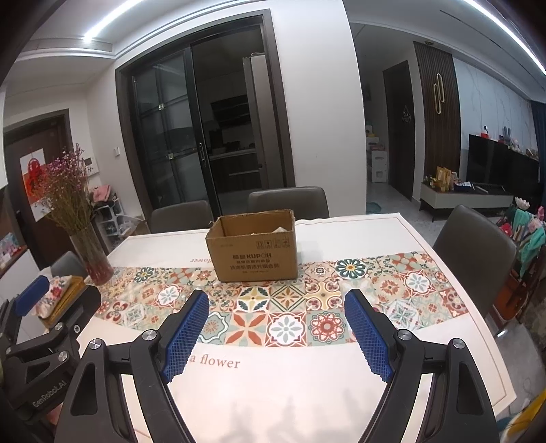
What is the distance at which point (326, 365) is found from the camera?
0.340 metres

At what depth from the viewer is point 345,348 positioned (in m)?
0.367

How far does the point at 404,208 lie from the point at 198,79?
394.5 centimetres

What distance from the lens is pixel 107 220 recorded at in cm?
170.4

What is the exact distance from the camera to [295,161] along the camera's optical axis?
1563mm

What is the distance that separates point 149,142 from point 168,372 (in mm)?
2186

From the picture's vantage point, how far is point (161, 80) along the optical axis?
4.314ft

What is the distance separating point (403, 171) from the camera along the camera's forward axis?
276.7 centimetres

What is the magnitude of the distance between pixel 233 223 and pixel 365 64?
12.939 feet

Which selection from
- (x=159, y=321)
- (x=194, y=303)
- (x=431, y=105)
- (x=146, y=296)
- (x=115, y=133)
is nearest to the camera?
(x=194, y=303)

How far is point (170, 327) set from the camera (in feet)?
0.257

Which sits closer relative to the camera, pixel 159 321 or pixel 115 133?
pixel 159 321

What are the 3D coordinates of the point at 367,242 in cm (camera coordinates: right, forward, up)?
(31.6, 68.0, -2.7)

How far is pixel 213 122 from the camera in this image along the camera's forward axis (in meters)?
3.355

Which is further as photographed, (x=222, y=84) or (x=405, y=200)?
(x=222, y=84)

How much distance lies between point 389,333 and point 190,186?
203.6cm

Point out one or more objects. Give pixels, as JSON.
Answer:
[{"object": "chair", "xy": [474, 252]}]

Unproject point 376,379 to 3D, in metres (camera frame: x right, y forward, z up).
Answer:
(0.185, 0.289, -0.269)
